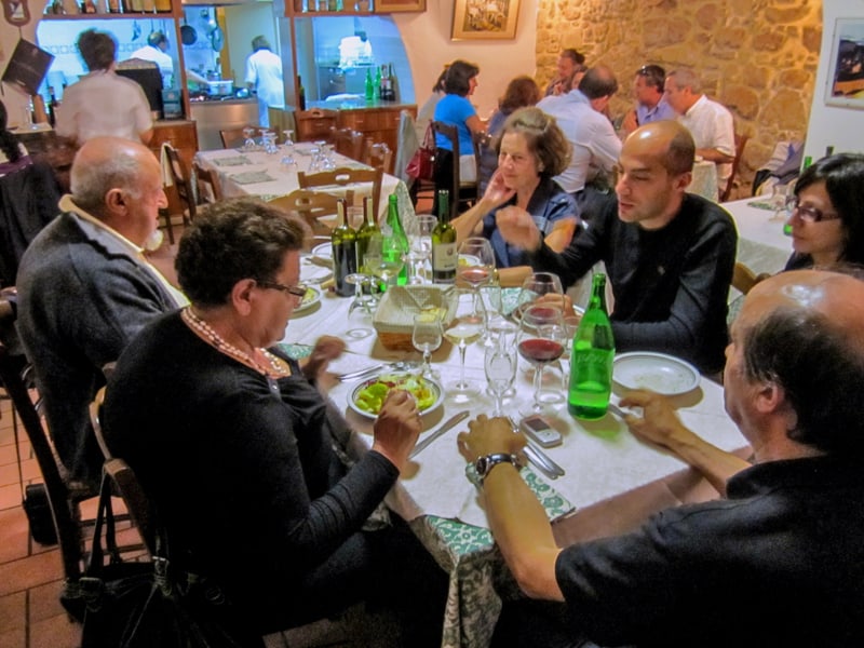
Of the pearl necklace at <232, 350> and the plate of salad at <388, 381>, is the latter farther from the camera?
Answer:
Yes
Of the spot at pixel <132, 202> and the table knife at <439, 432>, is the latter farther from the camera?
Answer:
No
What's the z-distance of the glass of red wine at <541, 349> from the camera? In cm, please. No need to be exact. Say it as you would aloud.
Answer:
Two hundred six centimetres
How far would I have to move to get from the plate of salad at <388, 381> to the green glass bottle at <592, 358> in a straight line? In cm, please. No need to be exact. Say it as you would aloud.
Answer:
Forty-two centimetres
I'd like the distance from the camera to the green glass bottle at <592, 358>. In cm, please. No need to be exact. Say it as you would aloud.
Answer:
Two hundred five centimetres
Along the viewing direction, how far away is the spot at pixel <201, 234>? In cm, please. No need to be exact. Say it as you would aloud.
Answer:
One hundred eighty-four centimetres
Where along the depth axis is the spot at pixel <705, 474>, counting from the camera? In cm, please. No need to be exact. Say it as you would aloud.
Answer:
One hundred eighty-four centimetres
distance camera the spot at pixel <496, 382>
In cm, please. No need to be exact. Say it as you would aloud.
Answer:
Two hundred three centimetres
